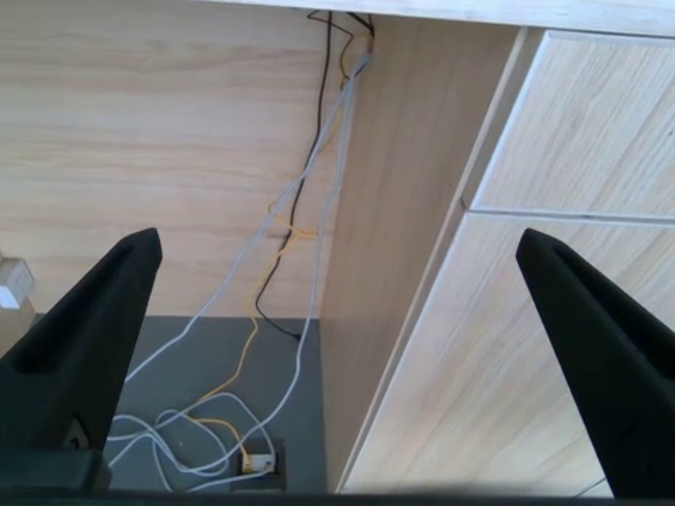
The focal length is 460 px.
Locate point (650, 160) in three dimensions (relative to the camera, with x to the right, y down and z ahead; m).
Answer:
(0.212, -0.062, 0.332)

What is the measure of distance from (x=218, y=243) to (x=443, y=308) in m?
0.66

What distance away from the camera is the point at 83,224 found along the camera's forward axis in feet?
3.09

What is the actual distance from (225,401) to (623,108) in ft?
3.11

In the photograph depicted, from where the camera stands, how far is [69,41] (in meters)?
0.69

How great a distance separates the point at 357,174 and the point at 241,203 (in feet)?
0.96

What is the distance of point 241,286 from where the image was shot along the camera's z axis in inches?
43.19

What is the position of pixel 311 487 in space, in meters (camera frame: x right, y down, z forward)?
(-0.056, 0.488, 0.946)

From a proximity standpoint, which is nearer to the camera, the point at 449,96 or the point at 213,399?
the point at 449,96

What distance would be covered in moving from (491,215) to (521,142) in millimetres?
66

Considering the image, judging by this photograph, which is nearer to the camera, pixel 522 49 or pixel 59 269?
pixel 522 49

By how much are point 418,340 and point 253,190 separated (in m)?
0.53

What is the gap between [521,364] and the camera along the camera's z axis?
52.1 cm

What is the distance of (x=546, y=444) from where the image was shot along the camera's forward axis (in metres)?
0.67

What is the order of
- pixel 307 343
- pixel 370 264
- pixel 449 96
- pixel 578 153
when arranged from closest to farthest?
1. pixel 578 153
2. pixel 449 96
3. pixel 370 264
4. pixel 307 343

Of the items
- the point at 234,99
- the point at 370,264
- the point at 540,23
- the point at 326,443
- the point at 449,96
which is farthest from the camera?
the point at 326,443

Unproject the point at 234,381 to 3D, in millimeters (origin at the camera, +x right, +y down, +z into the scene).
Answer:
(-241, 302, 1055)

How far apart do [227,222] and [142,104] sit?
28.4cm

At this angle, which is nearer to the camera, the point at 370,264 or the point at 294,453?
the point at 370,264

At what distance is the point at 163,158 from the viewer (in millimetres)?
837

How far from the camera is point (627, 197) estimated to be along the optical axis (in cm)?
35.6

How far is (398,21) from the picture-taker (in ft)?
1.79

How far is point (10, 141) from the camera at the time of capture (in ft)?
2.61
